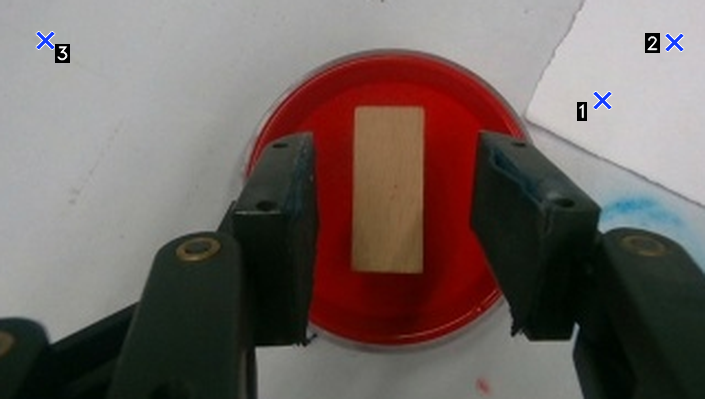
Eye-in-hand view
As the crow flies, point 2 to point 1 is 2.7 cm.
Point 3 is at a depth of 15.0 cm.
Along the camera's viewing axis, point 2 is 13.4 cm out.
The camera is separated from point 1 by 13.4 cm.
